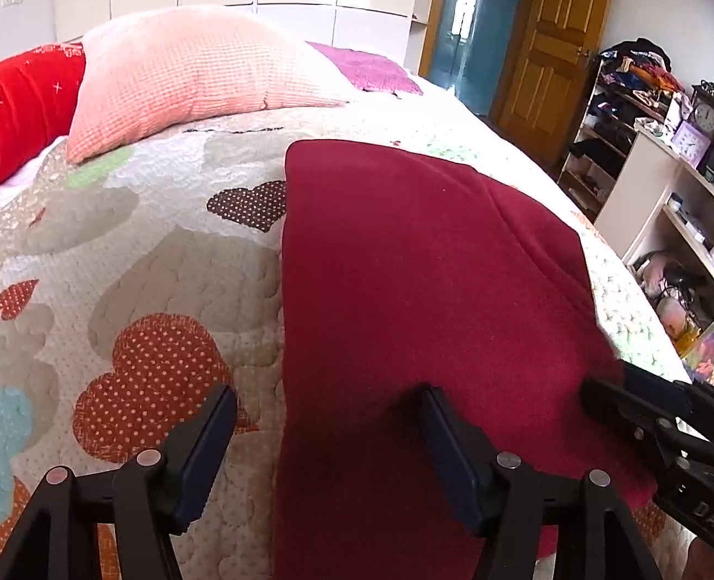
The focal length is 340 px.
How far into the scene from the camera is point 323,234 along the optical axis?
0.16 m

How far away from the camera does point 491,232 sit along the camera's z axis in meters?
0.18

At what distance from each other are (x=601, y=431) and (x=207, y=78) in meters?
0.50

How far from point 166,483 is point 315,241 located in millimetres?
122

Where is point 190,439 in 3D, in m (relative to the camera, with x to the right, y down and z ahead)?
(-0.043, 0.039, 0.075)

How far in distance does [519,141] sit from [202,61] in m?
2.77

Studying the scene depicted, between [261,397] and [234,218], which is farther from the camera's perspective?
[234,218]

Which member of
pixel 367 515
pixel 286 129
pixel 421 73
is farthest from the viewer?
pixel 421 73

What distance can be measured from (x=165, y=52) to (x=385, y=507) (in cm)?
49.2

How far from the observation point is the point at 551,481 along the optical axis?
0.220ft

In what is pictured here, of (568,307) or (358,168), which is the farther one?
(358,168)

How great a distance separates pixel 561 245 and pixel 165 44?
1.580ft

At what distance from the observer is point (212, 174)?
28.6cm

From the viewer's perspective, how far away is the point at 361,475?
0.10m

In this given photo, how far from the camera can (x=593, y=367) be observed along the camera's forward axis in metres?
0.14

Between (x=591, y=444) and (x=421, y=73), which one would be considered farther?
(x=421, y=73)

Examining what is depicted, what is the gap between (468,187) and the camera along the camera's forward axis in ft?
0.68

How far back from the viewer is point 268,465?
12.9 centimetres

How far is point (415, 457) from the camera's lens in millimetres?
106

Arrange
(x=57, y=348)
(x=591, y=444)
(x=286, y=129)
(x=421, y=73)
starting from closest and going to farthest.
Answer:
1. (x=591, y=444)
2. (x=57, y=348)
3. (x=286, y=129)
4. (x=421, y=73)

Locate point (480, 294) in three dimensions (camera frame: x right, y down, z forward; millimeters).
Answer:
(58, 2, 153)

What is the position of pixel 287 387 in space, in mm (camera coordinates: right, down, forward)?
(-25, 35, 117)

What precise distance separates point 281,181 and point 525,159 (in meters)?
0.39
